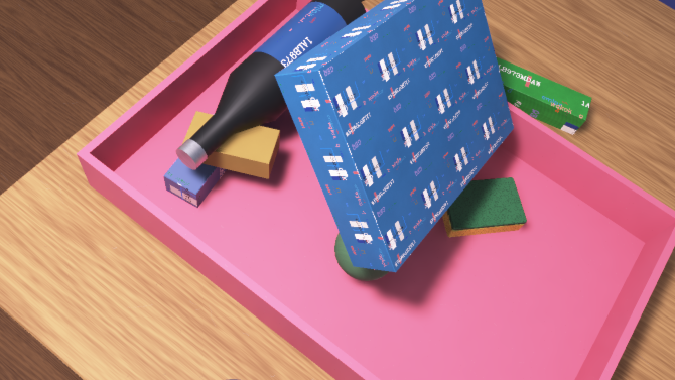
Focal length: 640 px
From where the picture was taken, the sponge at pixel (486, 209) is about 80 cm away.
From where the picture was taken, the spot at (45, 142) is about 165 cm away.
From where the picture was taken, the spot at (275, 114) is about 75 cm away.
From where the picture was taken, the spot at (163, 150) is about 81 cm away.
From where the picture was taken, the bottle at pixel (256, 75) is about 73 cm away.
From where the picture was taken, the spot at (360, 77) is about 57 cm away.
